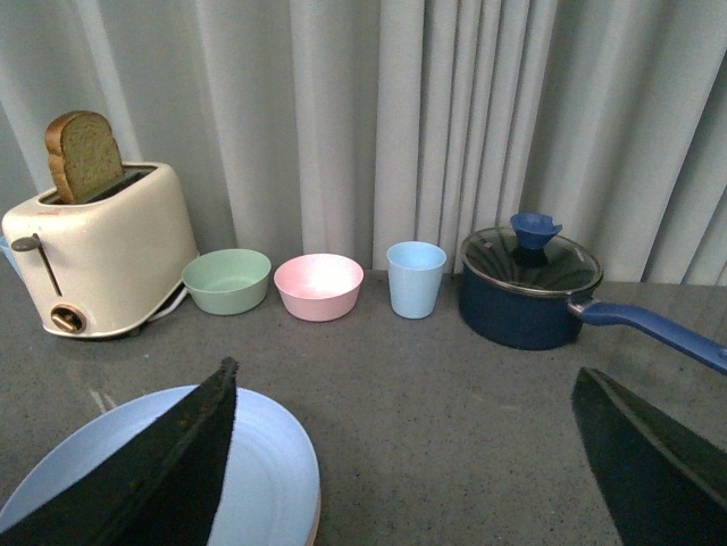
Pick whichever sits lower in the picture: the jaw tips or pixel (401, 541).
Pixel (401, 541).

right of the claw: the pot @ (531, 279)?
Yep.

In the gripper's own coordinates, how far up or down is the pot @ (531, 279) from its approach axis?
0.187 metres down.

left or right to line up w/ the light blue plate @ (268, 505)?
Left.

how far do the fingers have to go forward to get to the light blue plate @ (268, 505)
~0.139 metres.

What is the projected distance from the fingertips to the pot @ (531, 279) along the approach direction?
~0.368 metres.

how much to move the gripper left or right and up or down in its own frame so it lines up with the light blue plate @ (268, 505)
0.083 metres to the left, 0.259 metres down.

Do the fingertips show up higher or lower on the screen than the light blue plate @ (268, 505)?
Higher.

